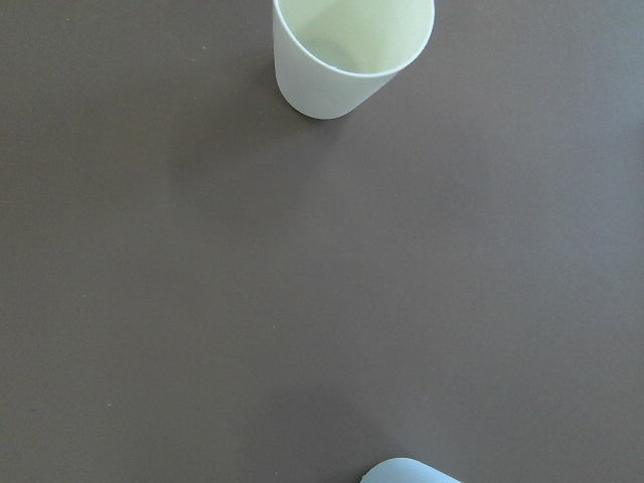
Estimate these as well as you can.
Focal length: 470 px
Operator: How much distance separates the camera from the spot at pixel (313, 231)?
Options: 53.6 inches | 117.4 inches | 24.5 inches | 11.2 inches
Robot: 11.2 inches
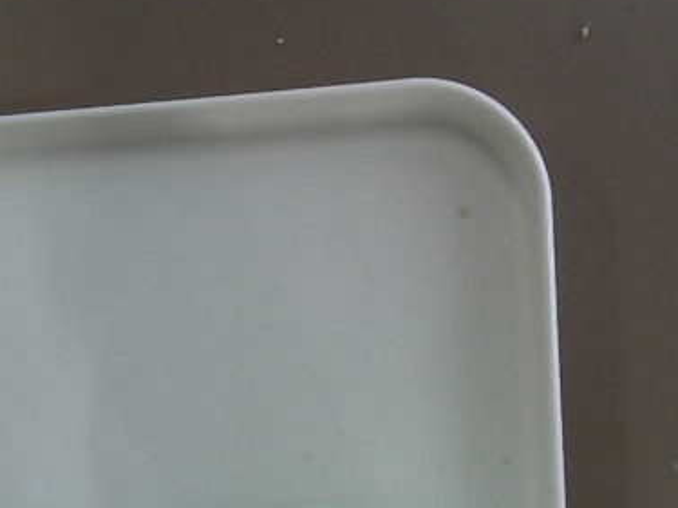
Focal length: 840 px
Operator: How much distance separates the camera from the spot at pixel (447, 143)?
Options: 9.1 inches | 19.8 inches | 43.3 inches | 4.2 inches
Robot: 9.1 inches
